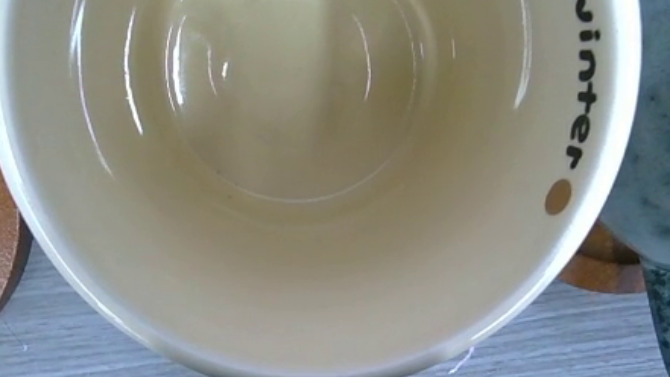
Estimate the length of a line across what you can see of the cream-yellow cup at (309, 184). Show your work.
Physical span: about 8.2 cm
Edges: (9, 184), (611, 184)
Apparent span = 611 - 9 = 602 px
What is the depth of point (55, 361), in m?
0.184
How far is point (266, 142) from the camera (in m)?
0.142
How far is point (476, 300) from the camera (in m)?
0.089
